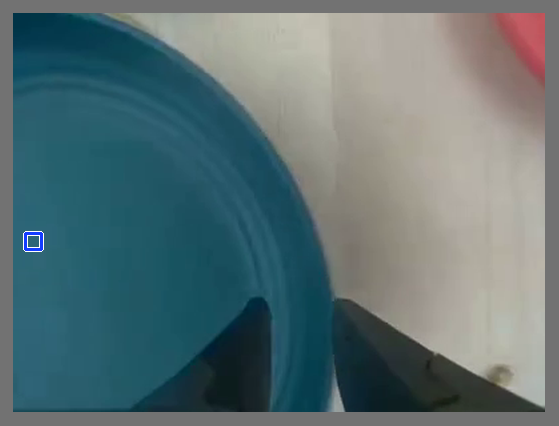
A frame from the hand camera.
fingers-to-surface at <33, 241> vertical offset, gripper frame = 0.5 centimetres up
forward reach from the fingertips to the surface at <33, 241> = 4.8 centimetres
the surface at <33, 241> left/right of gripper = left
